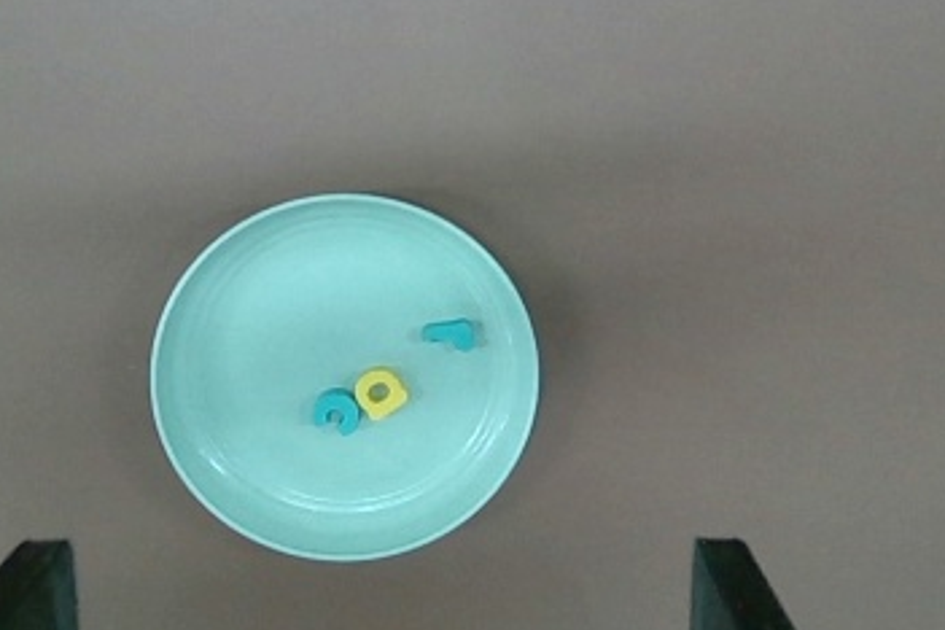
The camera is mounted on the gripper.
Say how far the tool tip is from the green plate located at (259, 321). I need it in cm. 39.5 centimetres
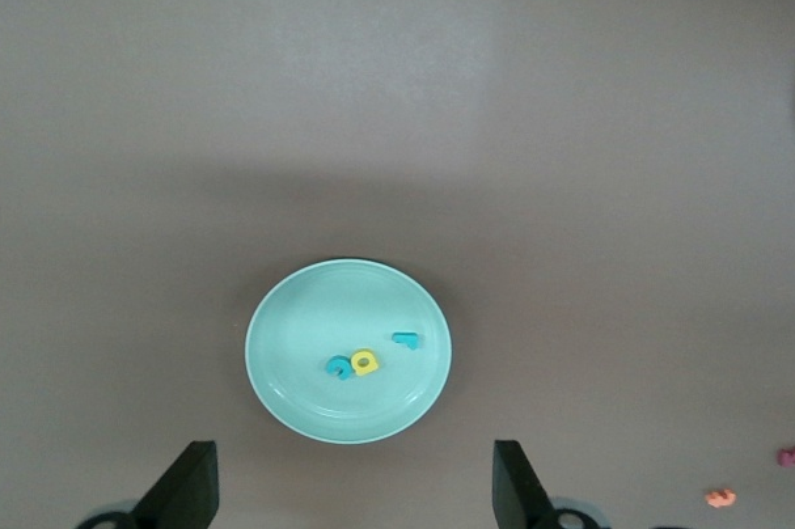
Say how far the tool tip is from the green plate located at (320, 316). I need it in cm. 34.2 centimetres
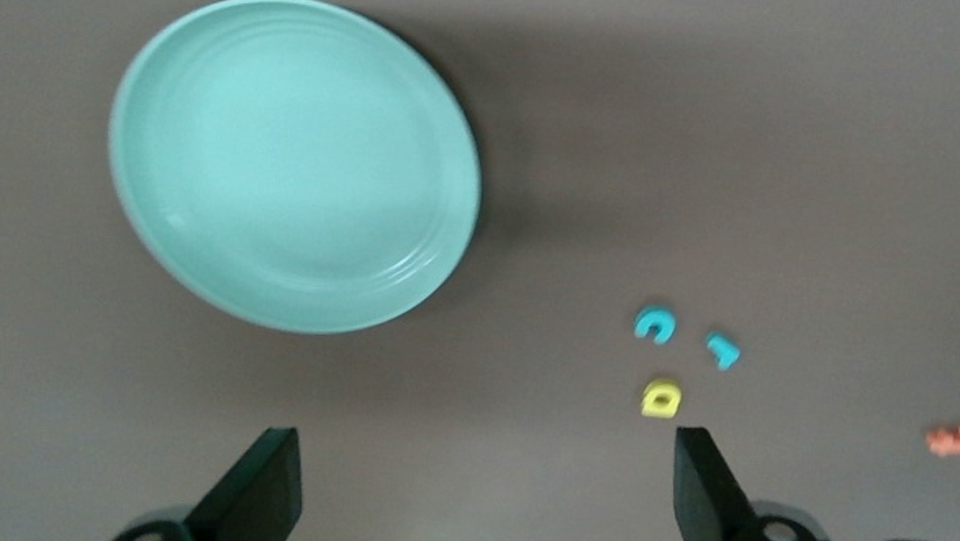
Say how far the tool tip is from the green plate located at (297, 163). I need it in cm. 25.2 centimetres
